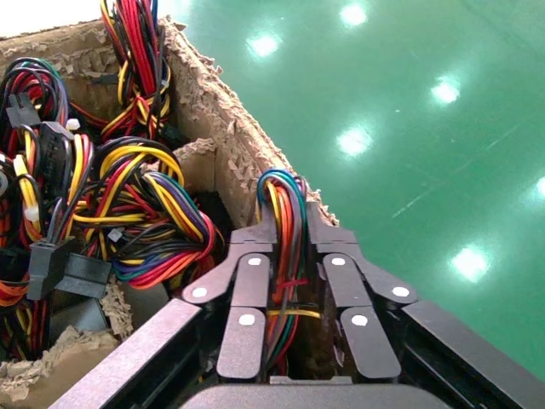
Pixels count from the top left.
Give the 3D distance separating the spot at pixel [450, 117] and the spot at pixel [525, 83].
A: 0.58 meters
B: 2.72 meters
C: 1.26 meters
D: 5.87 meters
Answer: A
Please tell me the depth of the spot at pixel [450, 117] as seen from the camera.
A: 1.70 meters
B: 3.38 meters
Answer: A
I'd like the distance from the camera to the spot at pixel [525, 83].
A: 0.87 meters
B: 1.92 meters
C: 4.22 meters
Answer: B
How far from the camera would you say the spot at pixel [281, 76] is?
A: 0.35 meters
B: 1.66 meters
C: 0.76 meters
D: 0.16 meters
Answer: B
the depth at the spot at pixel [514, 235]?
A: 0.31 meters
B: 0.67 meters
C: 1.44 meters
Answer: C
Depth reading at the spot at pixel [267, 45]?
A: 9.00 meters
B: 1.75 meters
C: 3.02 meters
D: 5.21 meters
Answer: B
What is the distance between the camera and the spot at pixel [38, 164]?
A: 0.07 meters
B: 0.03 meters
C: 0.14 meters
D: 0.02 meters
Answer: C
